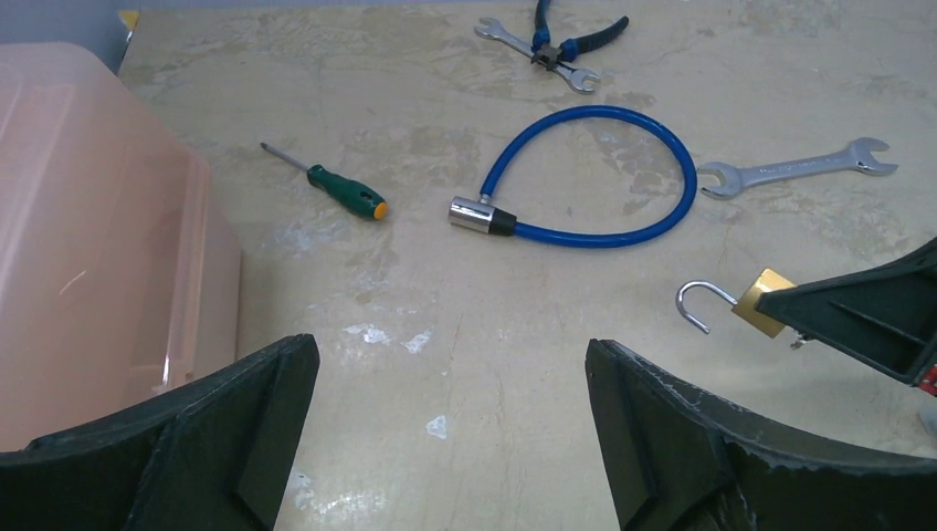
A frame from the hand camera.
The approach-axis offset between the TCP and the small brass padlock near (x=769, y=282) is 0.12 m.
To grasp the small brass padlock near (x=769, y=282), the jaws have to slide right.
